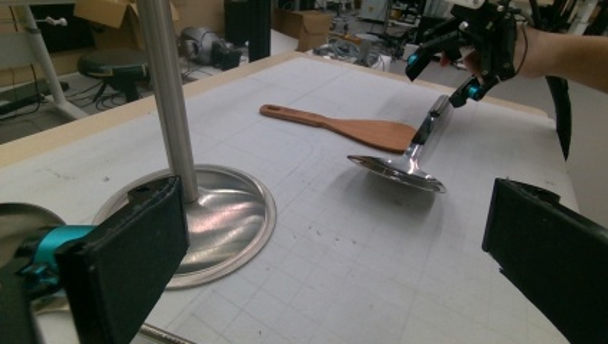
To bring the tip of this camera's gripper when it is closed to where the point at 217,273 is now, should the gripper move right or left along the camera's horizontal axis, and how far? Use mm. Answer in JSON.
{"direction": "left", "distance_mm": 71}

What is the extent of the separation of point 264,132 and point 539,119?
0.469 metres

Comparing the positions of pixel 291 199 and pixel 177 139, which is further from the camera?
pixel 291 199

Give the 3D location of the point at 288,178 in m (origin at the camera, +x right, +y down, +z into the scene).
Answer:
(-0.016, 0.007, 0.323)

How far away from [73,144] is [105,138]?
0.102ft

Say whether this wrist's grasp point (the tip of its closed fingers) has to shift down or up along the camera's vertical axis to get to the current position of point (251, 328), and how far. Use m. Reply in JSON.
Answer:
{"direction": "down", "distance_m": 0.090}

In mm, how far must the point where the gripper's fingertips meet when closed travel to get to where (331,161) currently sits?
245

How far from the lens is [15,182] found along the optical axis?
283 millimetres

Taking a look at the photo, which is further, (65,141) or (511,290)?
(65,141)

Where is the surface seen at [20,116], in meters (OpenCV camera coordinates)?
(-1.512, -0.293, 1.647)

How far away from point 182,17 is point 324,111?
2.794 m

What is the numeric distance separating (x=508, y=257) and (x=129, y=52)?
154.7 cm

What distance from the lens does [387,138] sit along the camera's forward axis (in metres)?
0.398

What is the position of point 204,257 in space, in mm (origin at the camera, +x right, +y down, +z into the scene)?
(-74, 63, 228)

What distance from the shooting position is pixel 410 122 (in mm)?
464

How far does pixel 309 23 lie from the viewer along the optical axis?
8.826 ft

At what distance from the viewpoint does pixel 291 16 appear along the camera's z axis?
2.662 meters

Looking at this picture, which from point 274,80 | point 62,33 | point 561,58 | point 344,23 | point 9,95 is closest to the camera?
point 561,58

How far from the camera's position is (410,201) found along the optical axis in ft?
1.009

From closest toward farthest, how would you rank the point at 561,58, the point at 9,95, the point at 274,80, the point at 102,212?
1. the point at 102,212
2. the point at 561,58
3. the point at 274,80
4. the point at 9,95

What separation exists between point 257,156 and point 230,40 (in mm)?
3077

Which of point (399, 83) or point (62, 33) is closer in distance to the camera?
point (399, 83)

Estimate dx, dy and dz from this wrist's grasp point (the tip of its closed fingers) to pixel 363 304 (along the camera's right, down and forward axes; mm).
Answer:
(31, 83, 98)

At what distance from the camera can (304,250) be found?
0.247 m

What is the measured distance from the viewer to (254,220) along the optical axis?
0.265 meters

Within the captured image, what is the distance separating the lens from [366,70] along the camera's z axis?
0.680 meters

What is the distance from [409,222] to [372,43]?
233.0cm
